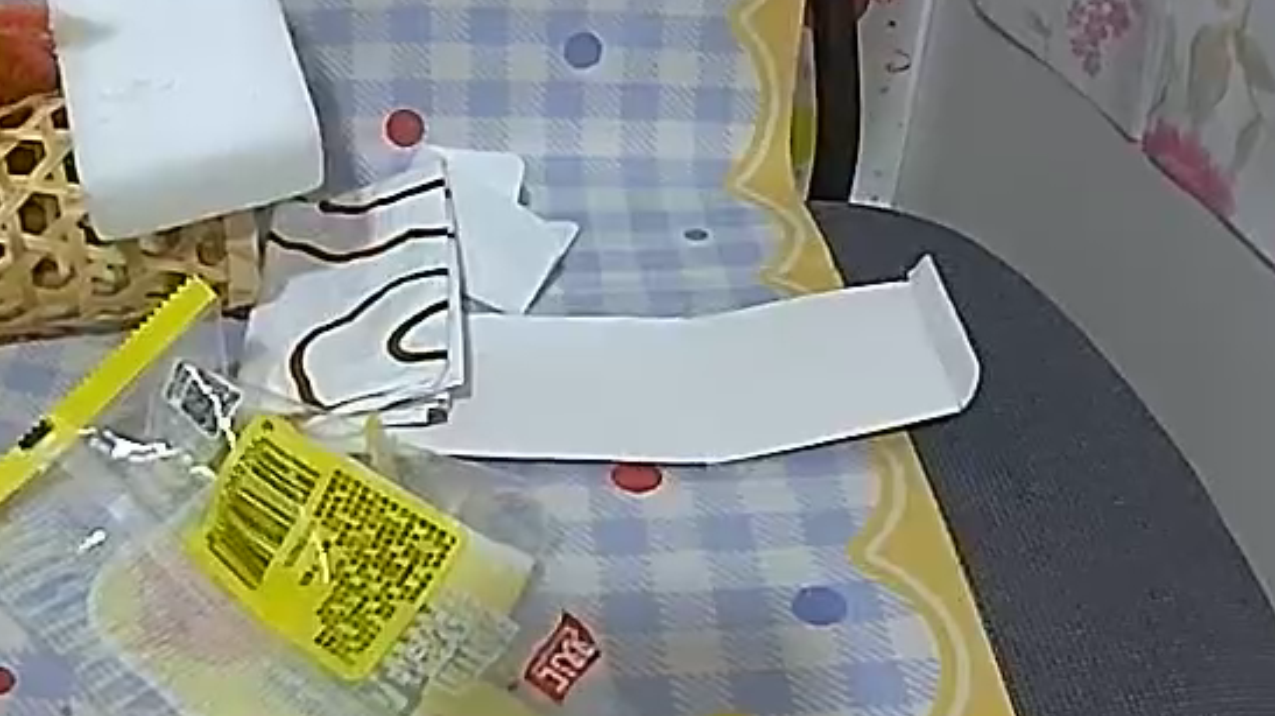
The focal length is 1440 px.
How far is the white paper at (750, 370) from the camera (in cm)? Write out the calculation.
Real size ≈ 17.1 cm
Opposite edges: (443, 406), (971, 345)
Size in pixels = √((971 − 443)² + (406 − 345)²) = 532 px
Depth = focal length × real size / size in pixels = 1440 × 17.1 / 532 = 46.3 cm
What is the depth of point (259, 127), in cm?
39.5
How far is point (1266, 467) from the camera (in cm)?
65.9
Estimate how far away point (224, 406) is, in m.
0.444
